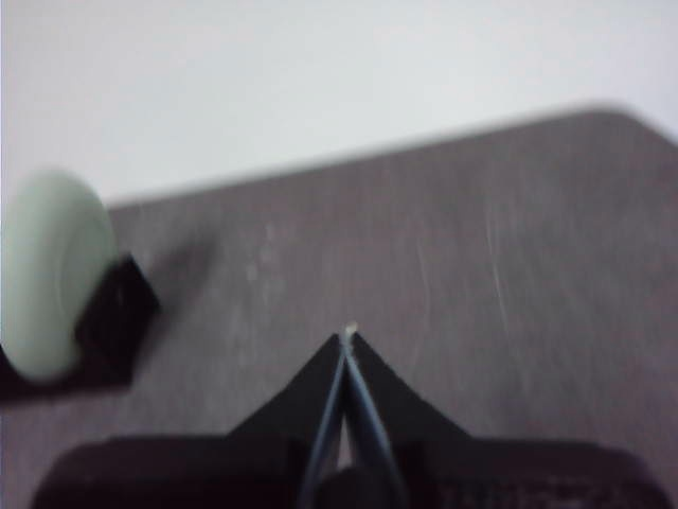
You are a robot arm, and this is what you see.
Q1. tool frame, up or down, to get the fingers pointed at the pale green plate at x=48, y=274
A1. You'd move down.

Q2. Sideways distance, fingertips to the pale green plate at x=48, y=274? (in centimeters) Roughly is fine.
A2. My estimate is 23 cm to the left.

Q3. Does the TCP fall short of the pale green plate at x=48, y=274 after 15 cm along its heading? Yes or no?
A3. Yes

